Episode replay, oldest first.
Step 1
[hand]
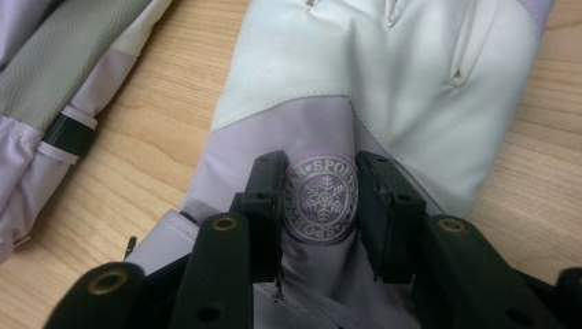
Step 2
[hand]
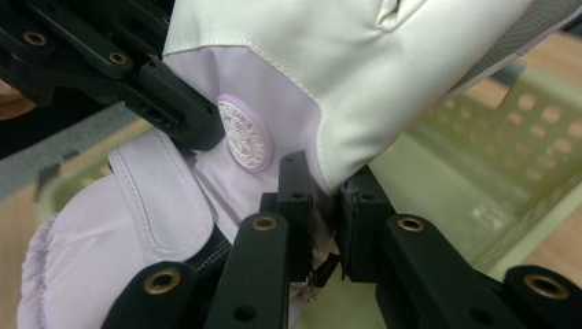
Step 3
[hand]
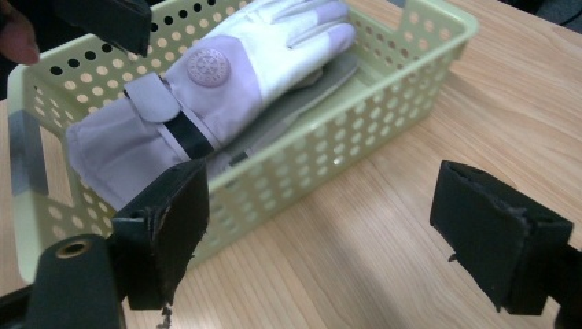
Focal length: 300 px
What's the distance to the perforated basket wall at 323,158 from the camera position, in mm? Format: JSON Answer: {"estimate_mm": 199}
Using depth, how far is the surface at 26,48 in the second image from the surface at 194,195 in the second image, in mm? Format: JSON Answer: {"estimate_mm": 65}
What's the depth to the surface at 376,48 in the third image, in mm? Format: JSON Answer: {"estimate_mm": 277}
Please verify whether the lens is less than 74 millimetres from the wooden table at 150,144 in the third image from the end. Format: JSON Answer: {"estimate": false}
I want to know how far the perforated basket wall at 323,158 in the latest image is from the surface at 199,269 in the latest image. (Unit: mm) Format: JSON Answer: {"estimate_mm": 116}
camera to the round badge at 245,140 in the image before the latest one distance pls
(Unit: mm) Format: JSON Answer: {"estimate_mm": 95}
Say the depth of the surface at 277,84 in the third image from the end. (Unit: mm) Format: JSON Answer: {"estimate_mm": 102}
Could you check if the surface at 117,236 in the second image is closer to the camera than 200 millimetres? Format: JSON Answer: {"estimate": true}
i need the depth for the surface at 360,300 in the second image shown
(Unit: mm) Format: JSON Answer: {"estimate_mm": 201}
